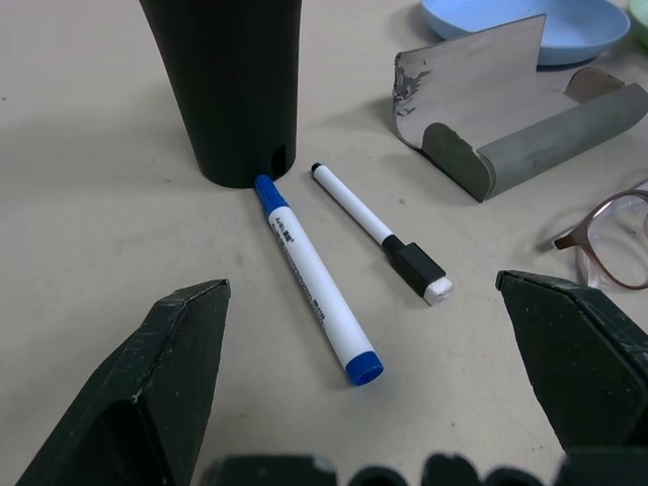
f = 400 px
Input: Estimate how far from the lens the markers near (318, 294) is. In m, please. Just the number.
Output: 0.157
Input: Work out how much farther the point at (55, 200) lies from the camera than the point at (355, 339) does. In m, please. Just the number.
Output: 0.058
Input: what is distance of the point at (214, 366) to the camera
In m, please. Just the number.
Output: 0.092
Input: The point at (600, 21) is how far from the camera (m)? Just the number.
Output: 0.370
